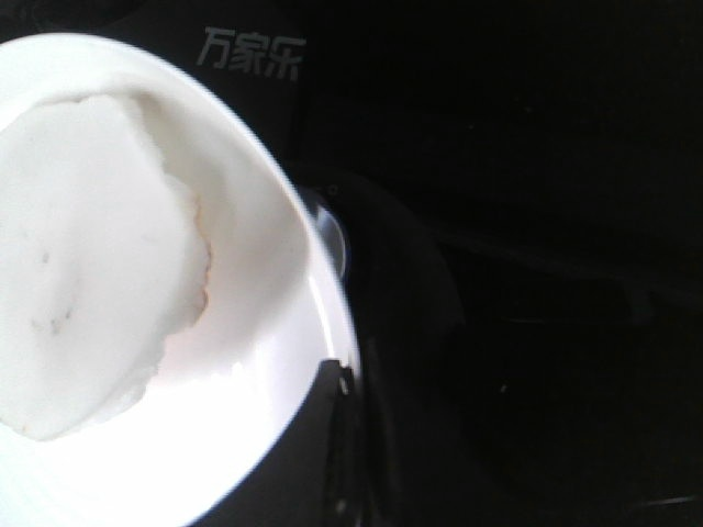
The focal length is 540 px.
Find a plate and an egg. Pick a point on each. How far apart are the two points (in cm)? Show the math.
Plate: at (155, 467), depth ≈ 13.4 cm
Egg: at (105, 251), depth ≈ 13.0 cm
Offset in the image plane ≈ 5.4 cm
Depth offset = 13.4 - 13.0 = 0.4 cm
Straight-line distance = sqrt(offset in the image plane^2 + depth offset^2) = sqrt(5.4^2 + 0.4^2) = 5.4 cm
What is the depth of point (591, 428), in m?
0.146
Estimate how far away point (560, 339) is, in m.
0.151
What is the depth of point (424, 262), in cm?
16.5
